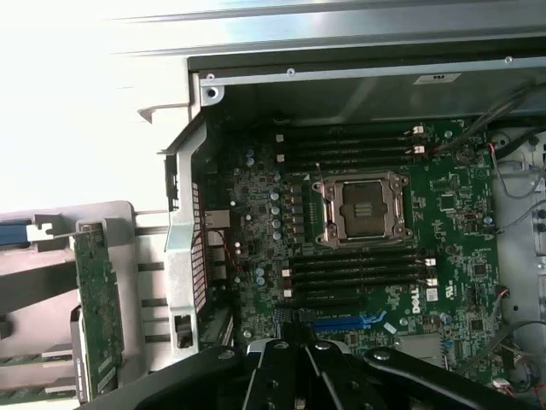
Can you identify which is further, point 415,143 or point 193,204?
point 415,143

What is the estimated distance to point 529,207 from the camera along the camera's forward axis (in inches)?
14.13

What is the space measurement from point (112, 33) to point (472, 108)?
0.329 meters

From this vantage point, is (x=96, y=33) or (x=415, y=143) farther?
(x=415, y=143)

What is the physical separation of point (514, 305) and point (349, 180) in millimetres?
226

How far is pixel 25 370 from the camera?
35.7cm

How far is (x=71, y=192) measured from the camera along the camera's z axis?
37.1cm

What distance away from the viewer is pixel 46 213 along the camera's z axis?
1.198 feet

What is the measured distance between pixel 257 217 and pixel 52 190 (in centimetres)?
23.1

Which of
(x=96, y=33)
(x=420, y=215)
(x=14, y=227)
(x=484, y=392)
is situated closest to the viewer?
(x=484, y=392)

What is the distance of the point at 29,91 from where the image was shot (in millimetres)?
373

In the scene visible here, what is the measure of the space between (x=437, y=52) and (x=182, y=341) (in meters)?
0.249

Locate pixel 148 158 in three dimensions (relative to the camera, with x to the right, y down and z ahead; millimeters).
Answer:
(-137, -57, 373)

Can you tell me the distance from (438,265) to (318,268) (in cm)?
12.8

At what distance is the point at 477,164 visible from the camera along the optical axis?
35.8 centimetres

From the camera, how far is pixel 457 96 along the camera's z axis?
0.977 feet

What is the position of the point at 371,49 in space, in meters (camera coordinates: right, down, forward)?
(0.063, -0.100, 0.211)

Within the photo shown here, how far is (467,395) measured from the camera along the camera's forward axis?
77 millimetres

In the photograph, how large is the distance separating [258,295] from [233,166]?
138 mm

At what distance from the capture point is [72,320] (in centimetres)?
28.9

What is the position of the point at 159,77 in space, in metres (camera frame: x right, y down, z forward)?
(-0.070, -0.081, 0.206)

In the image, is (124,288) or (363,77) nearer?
(363,77)

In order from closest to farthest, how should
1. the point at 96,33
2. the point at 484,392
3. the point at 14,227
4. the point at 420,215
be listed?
1. the point at 484,392
2. the point at 96,33
3. the point at 14,227
4. the point at 420,215
